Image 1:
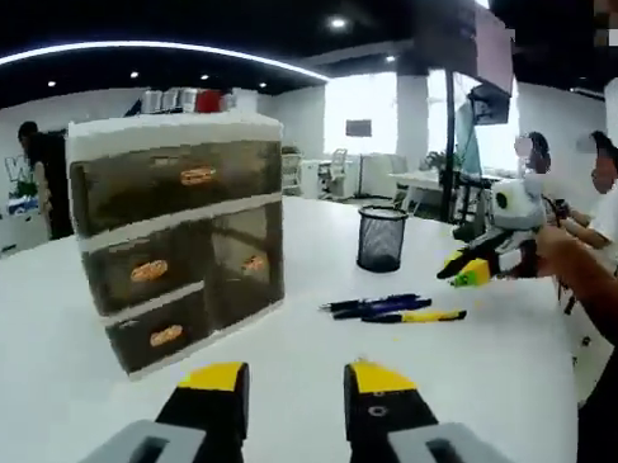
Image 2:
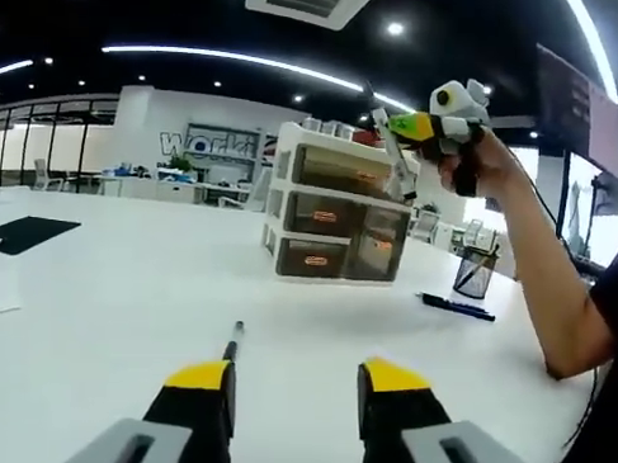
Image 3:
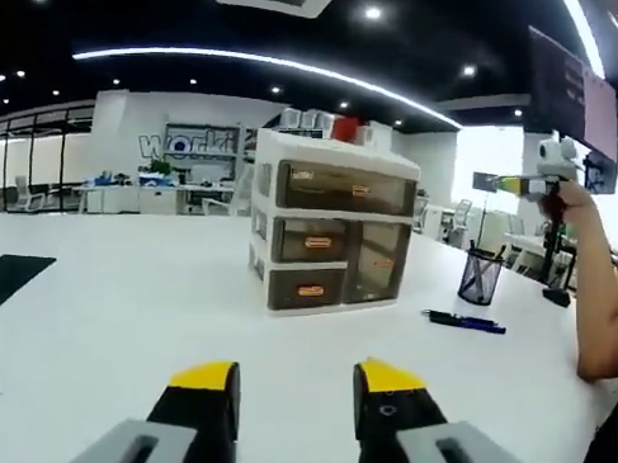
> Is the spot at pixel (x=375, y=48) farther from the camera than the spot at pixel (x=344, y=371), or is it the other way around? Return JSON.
{"value": "spot at pixel (x=375, y=48)"}
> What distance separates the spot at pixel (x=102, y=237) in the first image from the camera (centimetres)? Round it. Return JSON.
{"value_cm": 17}
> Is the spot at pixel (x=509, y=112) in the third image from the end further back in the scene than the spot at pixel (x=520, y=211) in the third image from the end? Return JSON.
{"value": true}
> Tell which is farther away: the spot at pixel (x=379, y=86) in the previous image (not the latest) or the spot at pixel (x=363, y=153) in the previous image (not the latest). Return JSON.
{"value": "spot at pixel (x=379, y=86) in the previous image (not the latest)"}
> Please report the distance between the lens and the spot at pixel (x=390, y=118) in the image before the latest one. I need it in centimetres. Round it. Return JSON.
{"value_cm": 24}
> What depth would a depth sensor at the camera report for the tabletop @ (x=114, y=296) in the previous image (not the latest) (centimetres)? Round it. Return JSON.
{"value_cm": 24}
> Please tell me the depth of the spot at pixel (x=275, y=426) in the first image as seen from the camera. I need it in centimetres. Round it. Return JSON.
{"value_cm": 17}
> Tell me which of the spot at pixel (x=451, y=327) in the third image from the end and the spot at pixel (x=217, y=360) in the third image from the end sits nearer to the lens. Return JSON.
{"value": "spot at pixel (x=217, y=360) in the third image from the end"}
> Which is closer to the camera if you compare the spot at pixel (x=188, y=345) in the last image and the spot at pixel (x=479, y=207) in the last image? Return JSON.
{"value": "spot at pixel (x=188, y=345) in the last image"}
